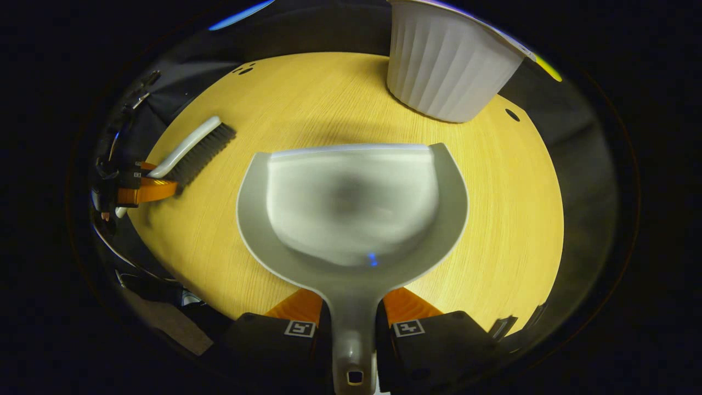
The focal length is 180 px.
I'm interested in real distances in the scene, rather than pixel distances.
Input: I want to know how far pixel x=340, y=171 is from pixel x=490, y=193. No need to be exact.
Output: 0.22 m
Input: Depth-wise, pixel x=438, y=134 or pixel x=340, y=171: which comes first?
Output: pixel x=340, y=171
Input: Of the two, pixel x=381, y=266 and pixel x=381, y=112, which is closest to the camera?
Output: pixel x=381, y=266
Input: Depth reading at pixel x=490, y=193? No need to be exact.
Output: 0.20 m
